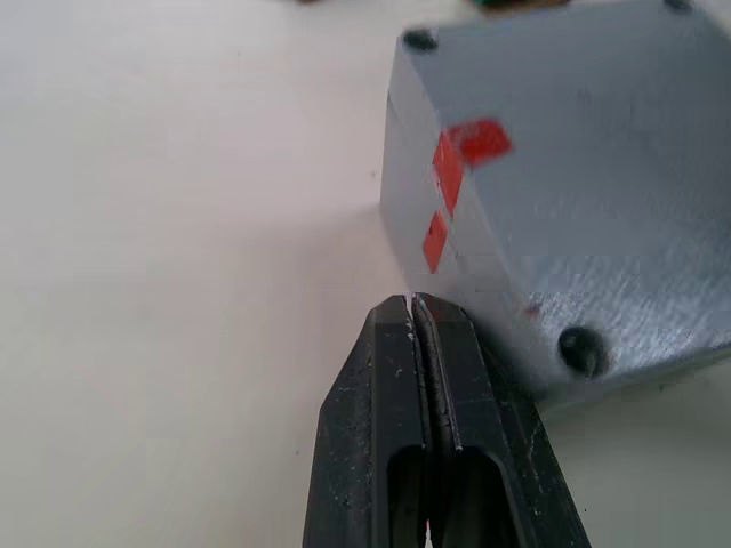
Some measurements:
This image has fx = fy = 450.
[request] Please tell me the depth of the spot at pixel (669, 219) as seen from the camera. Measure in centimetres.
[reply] 7.0 centimetres, roughly.
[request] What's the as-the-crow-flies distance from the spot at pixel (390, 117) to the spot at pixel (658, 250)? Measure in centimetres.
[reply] I'd say 5.6 centimetres.
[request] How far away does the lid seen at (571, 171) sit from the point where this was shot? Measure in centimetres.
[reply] It's roughly 7.3 centimetres from the lens.
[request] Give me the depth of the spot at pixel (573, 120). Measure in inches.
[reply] 3.0 inches, roughly.
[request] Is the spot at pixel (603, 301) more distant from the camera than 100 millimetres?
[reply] No
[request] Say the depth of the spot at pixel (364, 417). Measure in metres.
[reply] The depth is 0.063 metres.
